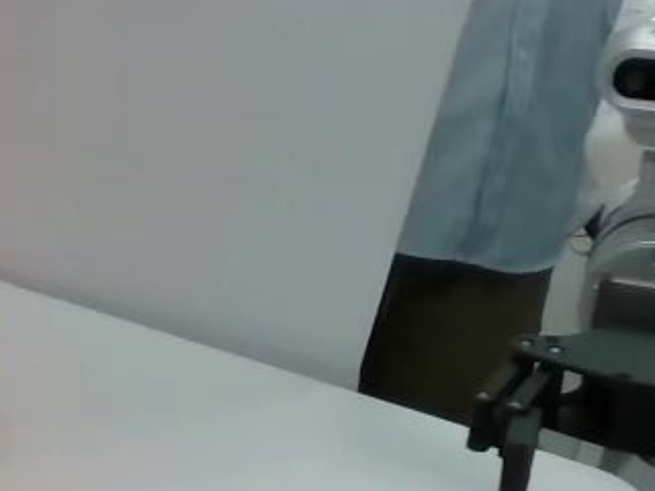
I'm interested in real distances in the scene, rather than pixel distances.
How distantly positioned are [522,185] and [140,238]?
16.76 inches

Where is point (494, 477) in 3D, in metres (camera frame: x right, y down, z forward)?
(0.102, 0.142, 0.769)

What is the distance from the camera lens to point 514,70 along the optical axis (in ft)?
3.656

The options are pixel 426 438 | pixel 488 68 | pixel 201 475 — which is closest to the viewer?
pixel 201 475

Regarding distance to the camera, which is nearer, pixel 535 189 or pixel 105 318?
pixel 105 318

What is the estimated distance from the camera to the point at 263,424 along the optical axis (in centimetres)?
74.1

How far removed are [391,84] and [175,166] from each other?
0.160 m

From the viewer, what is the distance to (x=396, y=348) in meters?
1.234

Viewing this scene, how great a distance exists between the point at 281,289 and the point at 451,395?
1.325ft

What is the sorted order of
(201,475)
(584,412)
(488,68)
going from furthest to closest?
(488,68)
(201,475)
(584,412)

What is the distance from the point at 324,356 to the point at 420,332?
0.342 metres

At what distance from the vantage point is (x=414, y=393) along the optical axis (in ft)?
4.068

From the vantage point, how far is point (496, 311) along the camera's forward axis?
3.999 feet

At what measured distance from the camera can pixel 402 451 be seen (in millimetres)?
767

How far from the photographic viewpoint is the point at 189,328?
88.8 centimetres

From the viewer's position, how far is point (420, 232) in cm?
116.5

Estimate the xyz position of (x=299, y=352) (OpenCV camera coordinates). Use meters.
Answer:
(-0.020, 0.077, 0.891)

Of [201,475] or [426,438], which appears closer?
[201,475]

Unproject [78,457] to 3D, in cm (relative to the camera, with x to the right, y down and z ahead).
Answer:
(-12.5, 10.7, 62.3)

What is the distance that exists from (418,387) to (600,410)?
0.728 m

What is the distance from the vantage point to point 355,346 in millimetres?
891

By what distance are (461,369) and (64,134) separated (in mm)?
518

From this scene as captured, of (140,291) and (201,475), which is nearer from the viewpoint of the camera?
(201,475)
